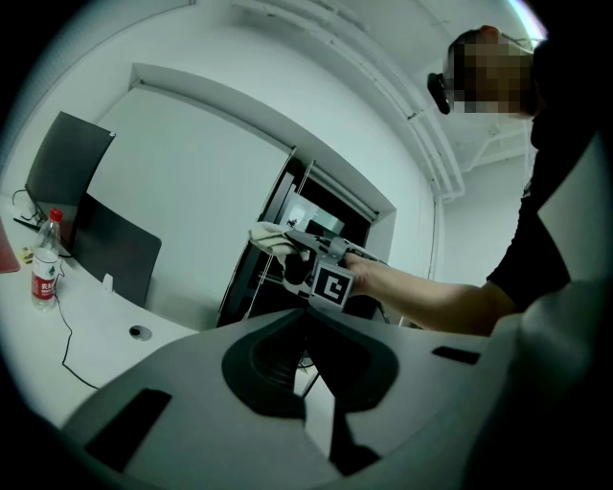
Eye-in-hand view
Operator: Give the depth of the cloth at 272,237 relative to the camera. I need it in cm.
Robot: 30
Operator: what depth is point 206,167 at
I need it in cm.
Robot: 56
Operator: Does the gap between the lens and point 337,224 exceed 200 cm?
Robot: No
